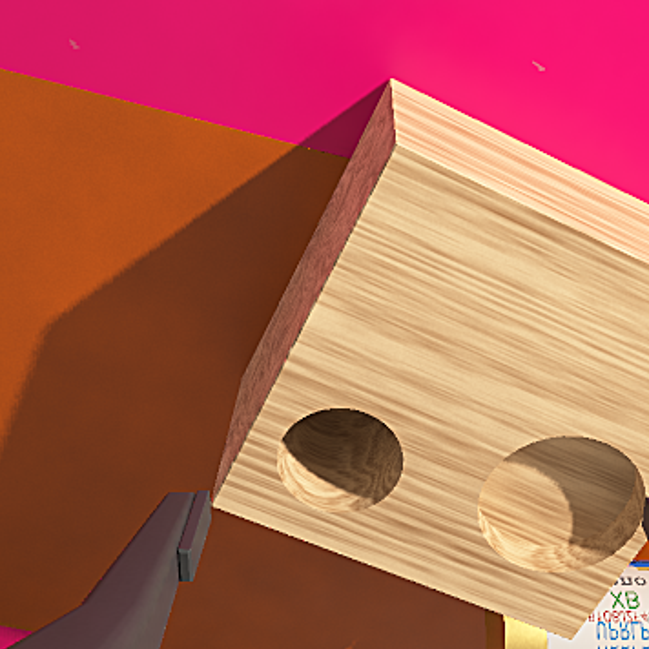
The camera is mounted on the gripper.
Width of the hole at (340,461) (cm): 3.6
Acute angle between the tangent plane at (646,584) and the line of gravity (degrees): 4
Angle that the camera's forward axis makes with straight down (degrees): 27
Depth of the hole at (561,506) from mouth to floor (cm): 1.2
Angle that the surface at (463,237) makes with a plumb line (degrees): 90
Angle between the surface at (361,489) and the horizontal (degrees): 90
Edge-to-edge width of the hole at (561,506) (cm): 5.0
